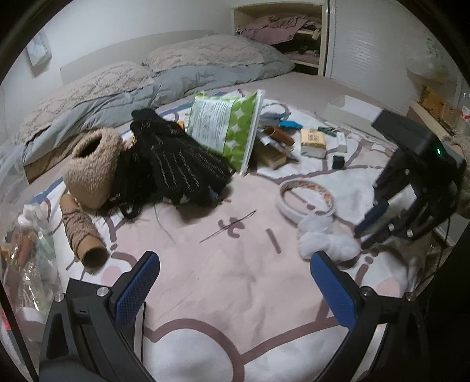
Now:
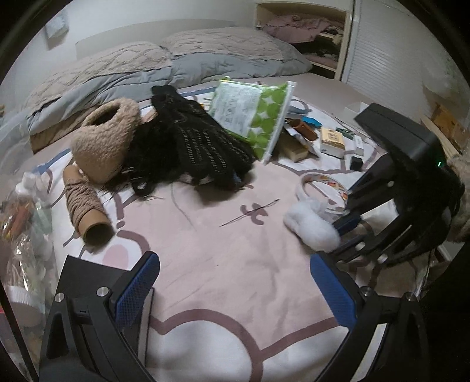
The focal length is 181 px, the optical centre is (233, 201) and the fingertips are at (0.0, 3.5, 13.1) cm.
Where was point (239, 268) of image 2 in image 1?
[218, 280]
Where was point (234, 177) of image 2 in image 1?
[210, 194]
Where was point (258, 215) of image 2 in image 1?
[235, 229]
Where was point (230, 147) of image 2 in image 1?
[205, 165]
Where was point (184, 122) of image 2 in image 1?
[161, 146]
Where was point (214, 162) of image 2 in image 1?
[188, 184]
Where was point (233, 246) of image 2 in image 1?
[212, 259]
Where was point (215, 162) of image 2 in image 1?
[189, 183]
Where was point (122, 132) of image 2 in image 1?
[106, 162]
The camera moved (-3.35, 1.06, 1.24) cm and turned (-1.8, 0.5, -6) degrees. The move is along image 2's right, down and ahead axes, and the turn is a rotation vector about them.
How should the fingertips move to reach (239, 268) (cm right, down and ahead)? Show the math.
In image 1: (218, 280)
Lens distortion: too large to triangulate
Depth by eye ≈ 17.3 cm
Right of the camera ≈ 0.7 cm
Down from the camera ≈ 6.8 cm
Offset = (right, down, depth) - fingertips = (0.7, 6.8, 17.3) - (0.0, 3.5, 13.1) = (0.7, 3.3, 4.2) cm
Between the fingers? no
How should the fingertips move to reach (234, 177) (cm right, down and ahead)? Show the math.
In image 1: (210, 194)
Lens distortion: small
Corrected for the turn = (210, 194) rotated by (1.8, -0.5, 6) degrees = (210, 186)
Disparity in x = 210 - 234 = -24 px
Pixels from centre = 210 - 233 = -23 px
Depth = (focal length · move right - pixels from centre · move ahead) / disparity = (181 · (-3.35) - (-23) · 1.24) / (-24) = (-606.35 - (-28.52)) / (-24) = -577.83 / (-24) = 24.1 cm
Right of the camera = (x - centre x) · depth / focal length = (234 - 233) · 24.1 / 181 = 0.1 cm
Down from the camera = (y - centre y) · depth / focal length = (177 - 201) · 24.1 / 181 = -3.2 cm
Offset = (right, down, depth) - fingertips = (0.1, -3.2, 24.1) - (0.0, 3.5, 13.1) = (0.1, -6.7, 11.0) cm
Between the fingers? no
